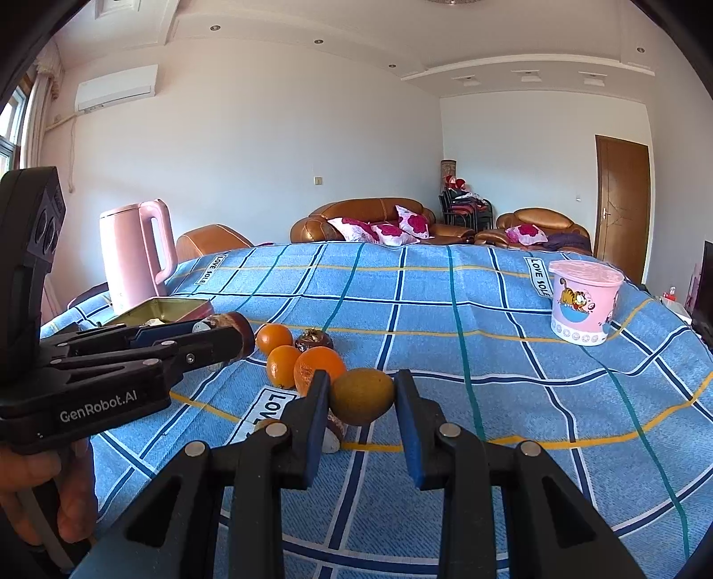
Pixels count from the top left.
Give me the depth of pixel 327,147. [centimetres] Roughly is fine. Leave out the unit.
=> 265
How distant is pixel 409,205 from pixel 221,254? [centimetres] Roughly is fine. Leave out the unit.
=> 315
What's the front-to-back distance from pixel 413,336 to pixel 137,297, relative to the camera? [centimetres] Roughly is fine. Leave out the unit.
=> 12
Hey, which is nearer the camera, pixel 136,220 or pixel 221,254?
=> pixel 136,220
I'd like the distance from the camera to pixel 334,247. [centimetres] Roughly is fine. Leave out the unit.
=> 49
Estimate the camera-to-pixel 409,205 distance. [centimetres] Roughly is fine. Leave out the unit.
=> 331
